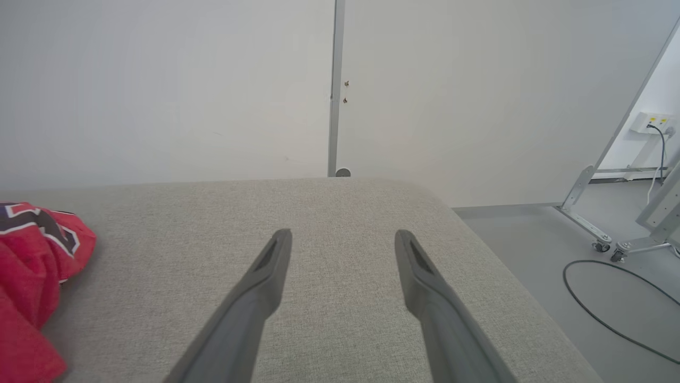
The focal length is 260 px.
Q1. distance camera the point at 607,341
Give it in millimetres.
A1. 604 millimetres

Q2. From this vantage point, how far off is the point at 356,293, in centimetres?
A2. 25.3 centimetres

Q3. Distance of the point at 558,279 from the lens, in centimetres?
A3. 77.4 centimetres

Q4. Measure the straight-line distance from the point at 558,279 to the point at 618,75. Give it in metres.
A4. 0.640 metres

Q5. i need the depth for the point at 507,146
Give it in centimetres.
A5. 80.3 centimetres

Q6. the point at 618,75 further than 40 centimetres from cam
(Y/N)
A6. Y

